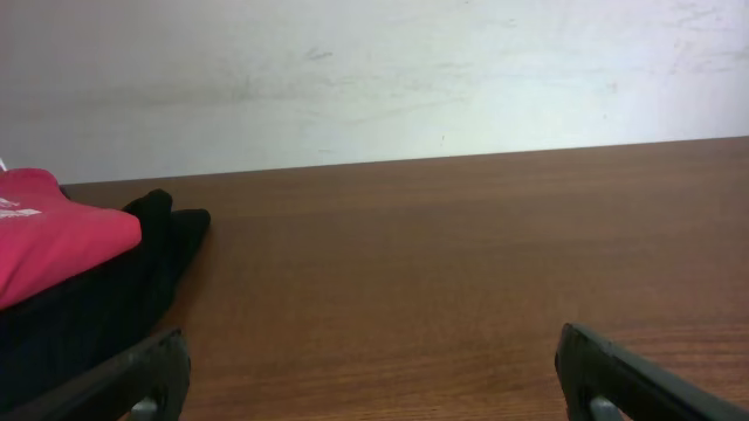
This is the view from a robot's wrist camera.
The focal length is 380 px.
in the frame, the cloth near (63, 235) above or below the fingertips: Above.
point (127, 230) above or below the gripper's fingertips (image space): Above.
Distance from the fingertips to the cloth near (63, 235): 0.311m.
